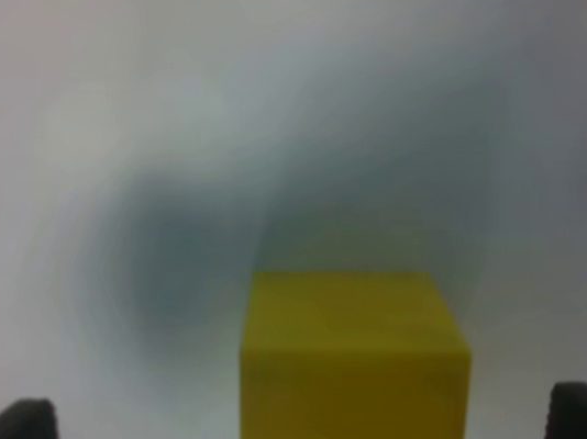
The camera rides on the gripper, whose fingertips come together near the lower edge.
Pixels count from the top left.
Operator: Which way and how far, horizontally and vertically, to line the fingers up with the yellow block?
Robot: Right: 0.011 metres, up: 0.009 metres.
